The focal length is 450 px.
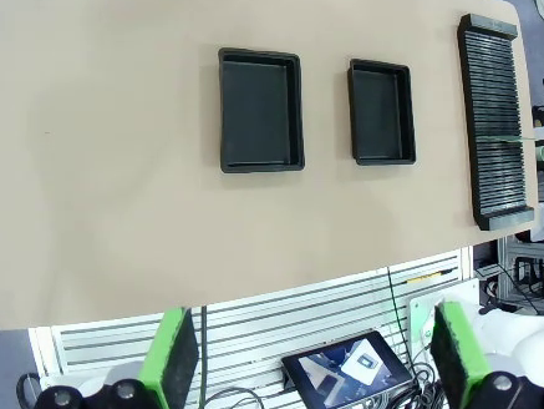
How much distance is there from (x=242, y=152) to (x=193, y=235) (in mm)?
149

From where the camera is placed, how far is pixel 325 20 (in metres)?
0.76

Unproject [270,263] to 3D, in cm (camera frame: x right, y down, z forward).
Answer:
(-0.3, 9.6, 72.9)

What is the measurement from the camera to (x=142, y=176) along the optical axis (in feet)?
2.10

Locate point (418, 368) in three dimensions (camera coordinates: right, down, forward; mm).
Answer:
(354, 410, 1021)

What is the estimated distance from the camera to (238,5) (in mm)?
688

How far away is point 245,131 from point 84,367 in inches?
20.20

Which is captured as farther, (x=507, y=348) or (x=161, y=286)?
(x=507, y=348)

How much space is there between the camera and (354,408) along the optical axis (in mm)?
963

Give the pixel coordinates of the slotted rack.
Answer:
(494,127)

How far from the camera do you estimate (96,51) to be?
1.973 ft

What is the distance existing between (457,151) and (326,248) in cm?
37.4

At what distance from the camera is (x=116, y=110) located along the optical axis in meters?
0.62

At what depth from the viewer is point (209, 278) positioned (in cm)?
68.7

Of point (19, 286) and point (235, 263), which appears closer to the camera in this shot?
point (19, 286)

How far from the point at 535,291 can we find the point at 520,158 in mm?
1417

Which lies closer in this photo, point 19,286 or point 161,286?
point 19,286

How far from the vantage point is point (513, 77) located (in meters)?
0.94
